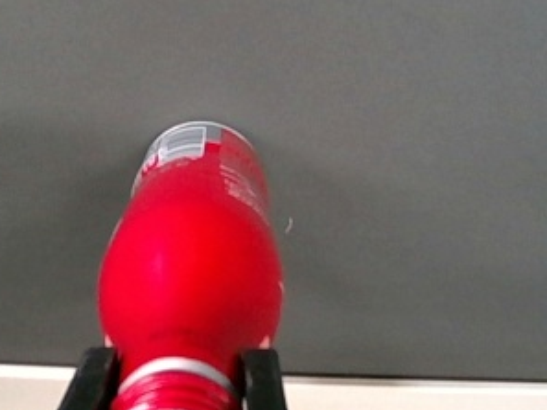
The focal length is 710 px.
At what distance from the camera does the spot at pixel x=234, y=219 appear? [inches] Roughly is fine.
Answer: about 8 inches
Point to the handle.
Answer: No handle in view, so I can't say.
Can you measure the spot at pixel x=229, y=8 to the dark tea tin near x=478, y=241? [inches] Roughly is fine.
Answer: I don't see any dark tea tin in this image.
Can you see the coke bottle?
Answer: yes
